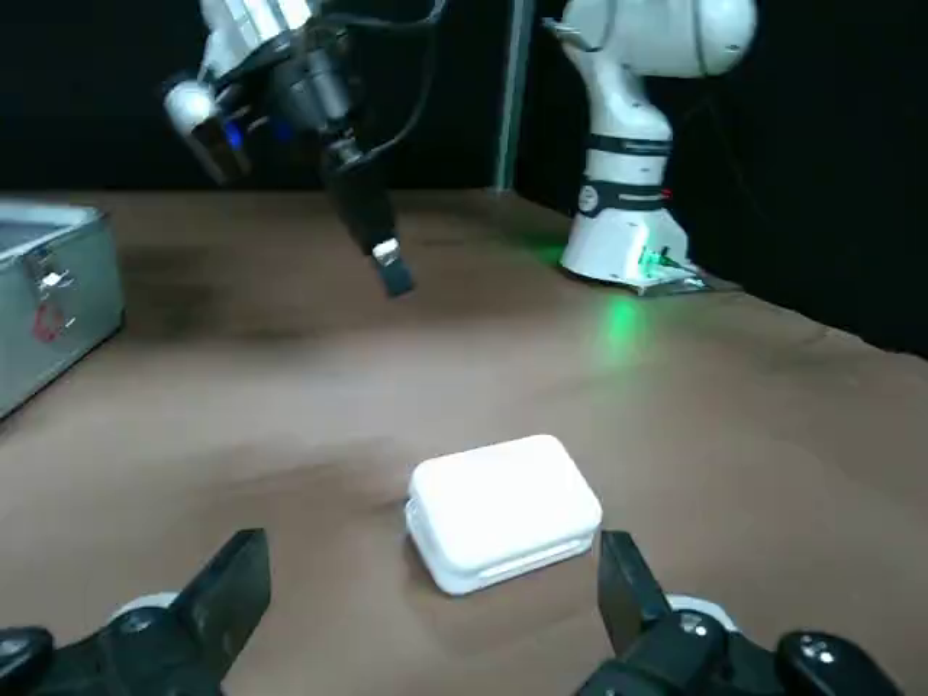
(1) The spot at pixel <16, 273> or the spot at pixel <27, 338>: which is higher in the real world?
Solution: spot at pixel <16, 273>
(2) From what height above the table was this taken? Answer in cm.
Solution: 27
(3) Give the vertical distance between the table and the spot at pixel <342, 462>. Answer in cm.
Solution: 0
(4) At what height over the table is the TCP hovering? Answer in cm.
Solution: 15
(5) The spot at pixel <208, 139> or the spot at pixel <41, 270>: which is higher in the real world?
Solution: spot at pixel <208, 139>
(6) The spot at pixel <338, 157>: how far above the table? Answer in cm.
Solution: 21
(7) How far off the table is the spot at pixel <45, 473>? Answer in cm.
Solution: 0
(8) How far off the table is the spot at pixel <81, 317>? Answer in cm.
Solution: 4
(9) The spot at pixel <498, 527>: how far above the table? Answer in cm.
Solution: 4
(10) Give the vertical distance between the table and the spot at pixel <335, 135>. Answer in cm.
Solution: 22
